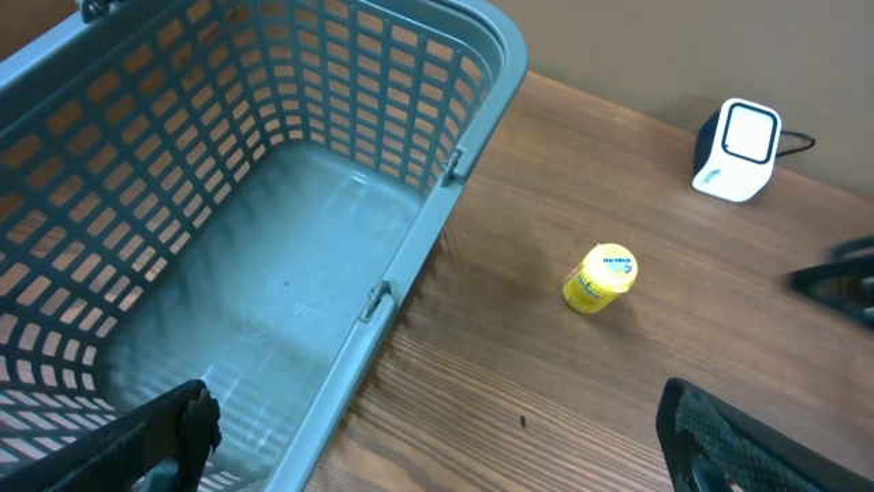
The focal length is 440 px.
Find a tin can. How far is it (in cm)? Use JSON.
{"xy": [602, 278], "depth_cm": 47.7}
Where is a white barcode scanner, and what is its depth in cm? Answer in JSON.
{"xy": [739, 135], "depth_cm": 62.6}
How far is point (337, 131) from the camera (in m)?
0.536
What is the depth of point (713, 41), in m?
0.619
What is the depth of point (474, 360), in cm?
50.8
